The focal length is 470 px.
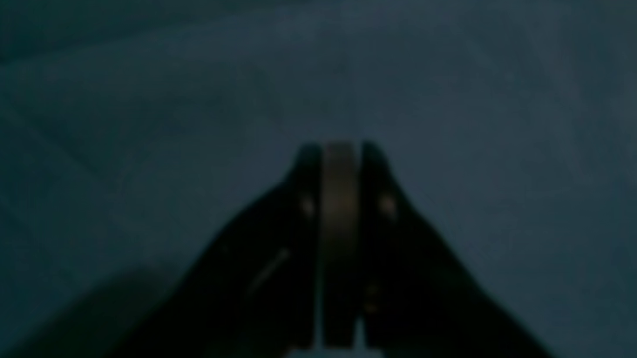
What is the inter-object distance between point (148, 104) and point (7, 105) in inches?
2.21

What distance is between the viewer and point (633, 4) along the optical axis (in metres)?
0.145

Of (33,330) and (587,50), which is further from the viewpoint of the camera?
(33,330)

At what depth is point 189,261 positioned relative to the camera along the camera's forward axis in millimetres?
174

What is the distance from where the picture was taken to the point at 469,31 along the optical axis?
0.154m

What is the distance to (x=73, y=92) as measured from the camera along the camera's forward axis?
0.179 metres

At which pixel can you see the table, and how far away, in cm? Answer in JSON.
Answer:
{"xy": [559, 78], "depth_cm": 15.0}

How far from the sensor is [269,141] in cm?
16.7

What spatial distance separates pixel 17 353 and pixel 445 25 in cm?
20.3

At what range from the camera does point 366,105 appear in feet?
0.526

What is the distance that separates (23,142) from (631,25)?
0.212 meters

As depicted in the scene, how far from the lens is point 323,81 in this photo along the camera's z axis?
0.162 m

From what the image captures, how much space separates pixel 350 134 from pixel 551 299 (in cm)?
8.8

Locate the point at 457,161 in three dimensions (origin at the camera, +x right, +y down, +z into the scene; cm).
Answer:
(4.6, -0.6, 15.6)

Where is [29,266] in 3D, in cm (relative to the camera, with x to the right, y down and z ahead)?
(-11.2, 3.5, 18.6)

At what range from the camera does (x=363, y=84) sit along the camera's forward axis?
160mm
